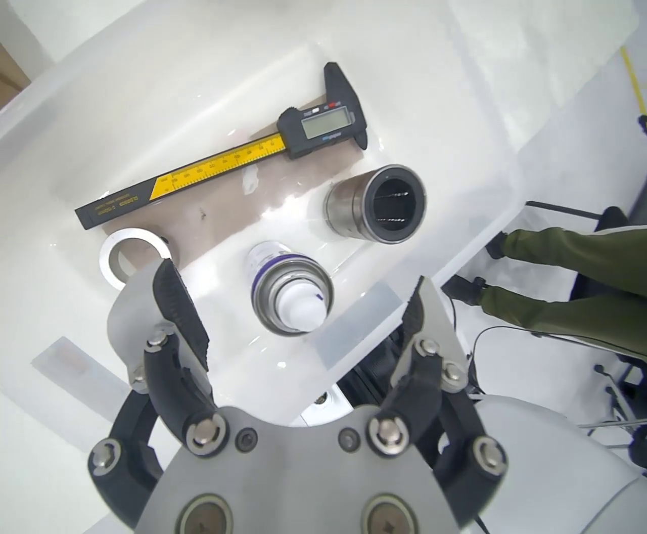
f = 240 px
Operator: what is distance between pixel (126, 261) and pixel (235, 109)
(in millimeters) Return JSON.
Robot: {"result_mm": 147}
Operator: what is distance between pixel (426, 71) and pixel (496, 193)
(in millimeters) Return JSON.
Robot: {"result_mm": 150}
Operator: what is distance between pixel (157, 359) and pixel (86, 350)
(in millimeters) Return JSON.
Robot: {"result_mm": 175}
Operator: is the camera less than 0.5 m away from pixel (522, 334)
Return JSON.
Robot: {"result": false}
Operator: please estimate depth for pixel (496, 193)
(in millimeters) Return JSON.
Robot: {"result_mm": 167}
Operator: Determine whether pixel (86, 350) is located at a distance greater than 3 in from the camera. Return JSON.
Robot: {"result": true}
